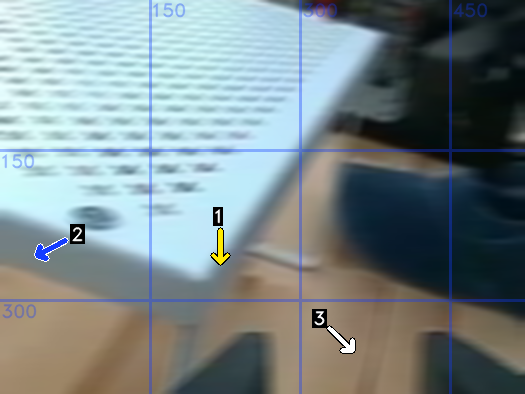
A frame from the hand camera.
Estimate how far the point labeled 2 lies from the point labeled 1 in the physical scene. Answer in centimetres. 4.1 centimeters
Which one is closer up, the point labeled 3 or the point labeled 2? the point labeled 2
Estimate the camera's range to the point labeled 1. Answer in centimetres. 17.1 centimeters
